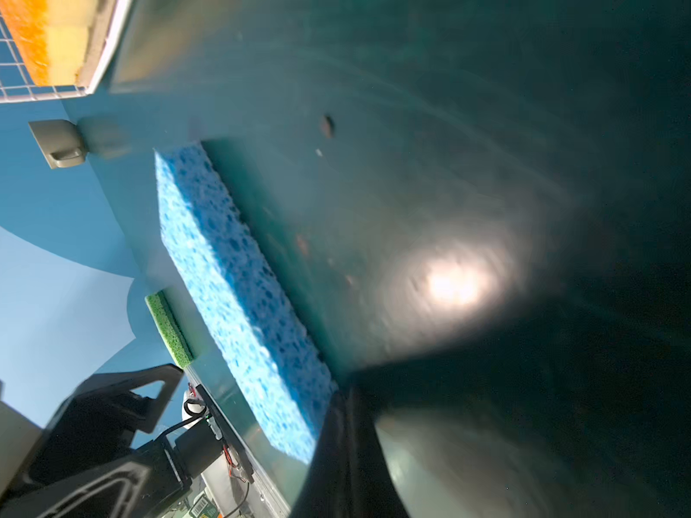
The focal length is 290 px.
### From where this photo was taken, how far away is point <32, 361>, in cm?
It's 56.4 centimeters away.

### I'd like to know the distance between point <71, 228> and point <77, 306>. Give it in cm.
Around 14.8 centimeters.

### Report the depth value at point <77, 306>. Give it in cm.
Somewhere near 59.3 centimeters.

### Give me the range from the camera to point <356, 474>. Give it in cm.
Estimated at 6.5 centimeters.

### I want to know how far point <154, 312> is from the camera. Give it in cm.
Roughly 43.5 centimeters from the viewpoint.

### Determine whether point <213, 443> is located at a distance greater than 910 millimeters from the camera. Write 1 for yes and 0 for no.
0

